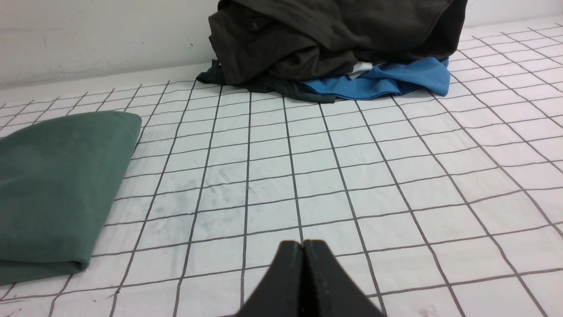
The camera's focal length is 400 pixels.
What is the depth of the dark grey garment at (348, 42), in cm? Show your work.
Real size ≈ 36.2 cm
Edges: (210, 42), (458, 42)
Apparent size = 458 - 210 = 248 px
Distance = focal length * real size / apparent size = 400 * 36.2 / 248 = 58.4 cm
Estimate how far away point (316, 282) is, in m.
0.089
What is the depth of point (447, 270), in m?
0.281
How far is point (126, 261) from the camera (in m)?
0.333
